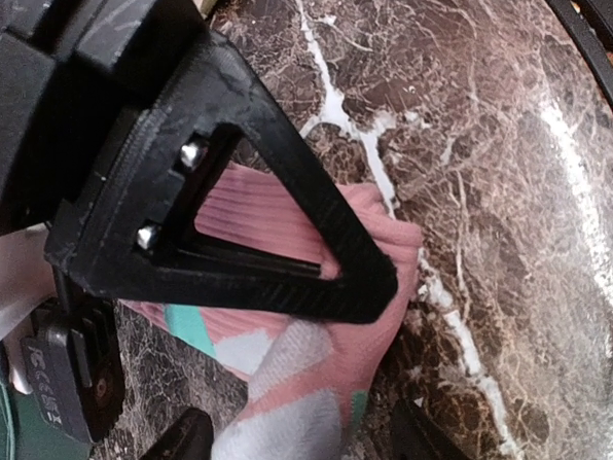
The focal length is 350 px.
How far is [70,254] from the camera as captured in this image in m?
0.068

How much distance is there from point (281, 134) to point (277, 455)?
7.8 centimetres

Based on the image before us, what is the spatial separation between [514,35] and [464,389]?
0.460 feet

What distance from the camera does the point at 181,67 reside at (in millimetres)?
62

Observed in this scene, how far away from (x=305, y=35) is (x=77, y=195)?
15.4cm

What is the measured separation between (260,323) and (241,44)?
17.0cm

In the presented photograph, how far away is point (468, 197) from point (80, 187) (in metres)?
0.120

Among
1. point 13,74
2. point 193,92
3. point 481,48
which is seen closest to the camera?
point 13,74

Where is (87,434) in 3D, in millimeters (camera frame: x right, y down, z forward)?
(-73, 69, 88)

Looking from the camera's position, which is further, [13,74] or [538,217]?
[538,217]

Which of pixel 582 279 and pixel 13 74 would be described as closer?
pixel 13 74

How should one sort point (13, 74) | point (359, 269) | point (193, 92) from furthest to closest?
1. point (359, 269)
2. point (193, 92)
3. point (13, 74)

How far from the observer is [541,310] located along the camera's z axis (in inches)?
3.88

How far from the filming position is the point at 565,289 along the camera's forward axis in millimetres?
95

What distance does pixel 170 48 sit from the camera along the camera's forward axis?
0.056m

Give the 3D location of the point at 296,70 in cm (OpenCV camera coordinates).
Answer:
(-0.5, -8.3, 17.2)

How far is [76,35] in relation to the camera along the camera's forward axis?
41mm

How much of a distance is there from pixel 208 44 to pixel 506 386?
0.433 feet

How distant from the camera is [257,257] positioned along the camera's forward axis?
0.090m

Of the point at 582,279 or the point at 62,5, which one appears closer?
the point at 62,5

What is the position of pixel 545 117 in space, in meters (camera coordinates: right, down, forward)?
(0.089, -0.042, 0.106)

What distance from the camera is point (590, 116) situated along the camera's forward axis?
96 millimetres

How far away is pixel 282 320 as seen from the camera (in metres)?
0.138
